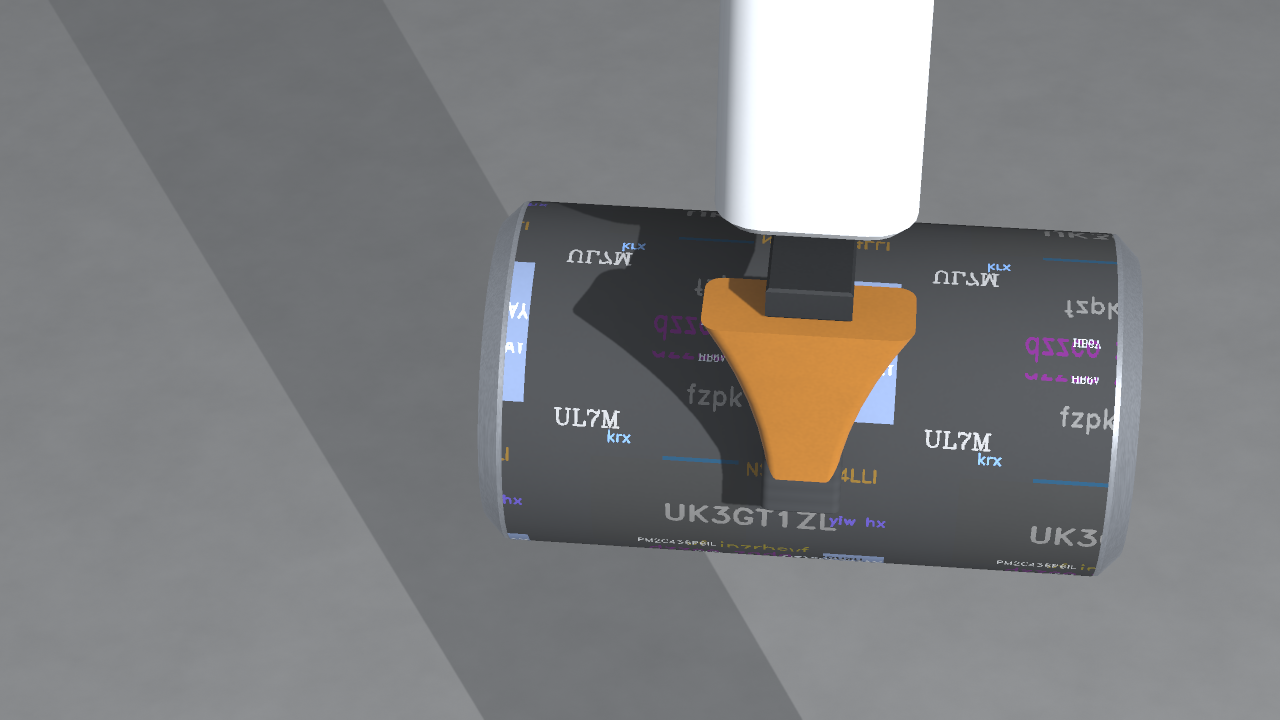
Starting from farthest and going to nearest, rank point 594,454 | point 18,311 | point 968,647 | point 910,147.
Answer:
point 18,311, point 968,647, point 594,454, point 910,147

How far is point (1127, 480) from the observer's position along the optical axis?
574 millimetres

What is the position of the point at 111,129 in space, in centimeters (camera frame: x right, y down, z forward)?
(-50.0, -21.8, 295.2)

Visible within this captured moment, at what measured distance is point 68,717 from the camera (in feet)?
7.39

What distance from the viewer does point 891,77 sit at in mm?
527

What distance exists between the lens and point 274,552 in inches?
94.54

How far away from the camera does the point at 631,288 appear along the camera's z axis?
57.9 cm

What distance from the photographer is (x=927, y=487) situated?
575mm

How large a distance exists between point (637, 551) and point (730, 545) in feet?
5.87

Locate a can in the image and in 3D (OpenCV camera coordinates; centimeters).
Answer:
[923,453], at (5.2, 1.7, 57.2)

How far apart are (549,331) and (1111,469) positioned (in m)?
0.11

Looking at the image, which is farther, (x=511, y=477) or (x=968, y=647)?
(x=968, y=647)

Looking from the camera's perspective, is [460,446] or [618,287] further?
[460,446]

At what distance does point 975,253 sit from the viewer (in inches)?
23.00

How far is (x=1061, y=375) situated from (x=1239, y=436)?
193.4 cm

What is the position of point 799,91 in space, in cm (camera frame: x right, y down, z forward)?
(2.7, -4.6, 53.0)

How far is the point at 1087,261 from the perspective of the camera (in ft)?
1.91

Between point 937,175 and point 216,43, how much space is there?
753 mm
